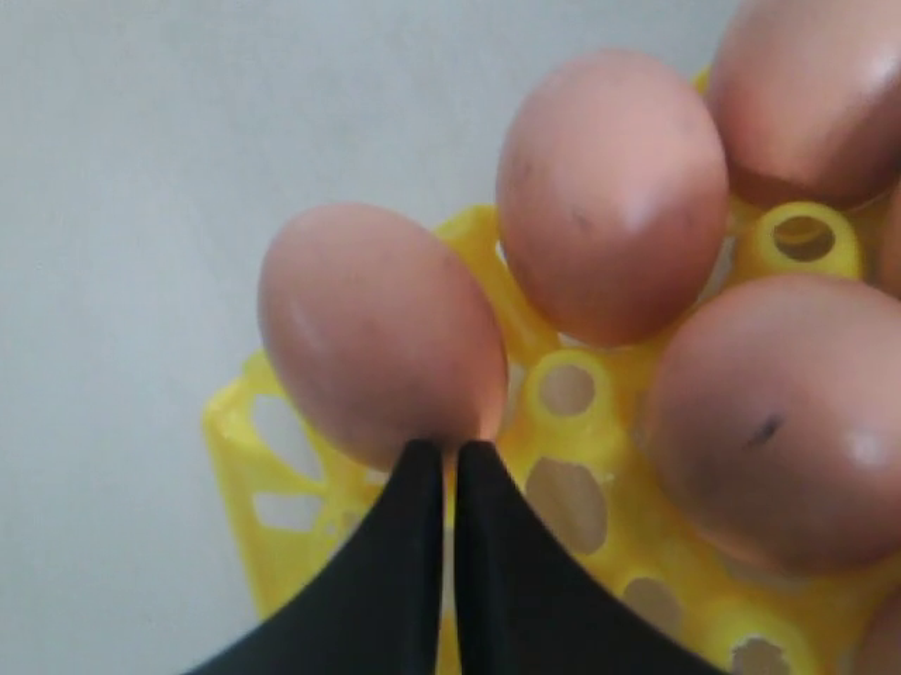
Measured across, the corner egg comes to 3.9 cm.
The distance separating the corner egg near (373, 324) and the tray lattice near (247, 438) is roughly 6.4 cm.
